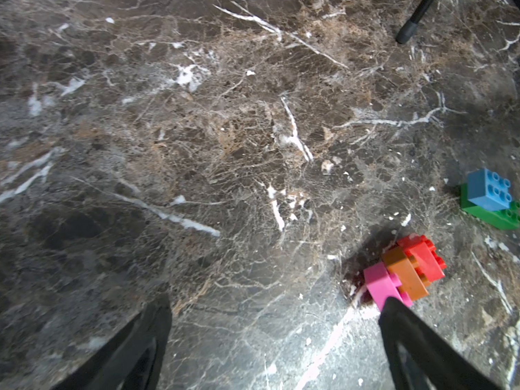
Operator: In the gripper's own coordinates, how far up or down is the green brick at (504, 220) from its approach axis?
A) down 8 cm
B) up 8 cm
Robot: A
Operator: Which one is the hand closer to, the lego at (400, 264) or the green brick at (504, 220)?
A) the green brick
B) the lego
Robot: B
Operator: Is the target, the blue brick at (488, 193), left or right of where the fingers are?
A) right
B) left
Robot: A
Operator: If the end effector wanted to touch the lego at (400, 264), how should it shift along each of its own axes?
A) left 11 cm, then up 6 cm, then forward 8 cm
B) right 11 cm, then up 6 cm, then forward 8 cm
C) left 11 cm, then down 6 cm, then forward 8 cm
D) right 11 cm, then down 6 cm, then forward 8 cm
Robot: D
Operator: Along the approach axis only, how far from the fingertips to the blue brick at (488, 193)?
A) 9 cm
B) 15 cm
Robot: B
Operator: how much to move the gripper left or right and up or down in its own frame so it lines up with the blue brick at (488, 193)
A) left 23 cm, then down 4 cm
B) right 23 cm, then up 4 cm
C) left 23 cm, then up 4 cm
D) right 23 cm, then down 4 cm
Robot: D
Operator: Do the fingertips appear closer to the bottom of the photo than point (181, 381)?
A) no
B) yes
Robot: A
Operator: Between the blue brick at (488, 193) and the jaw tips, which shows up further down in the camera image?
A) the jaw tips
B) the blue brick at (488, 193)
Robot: A
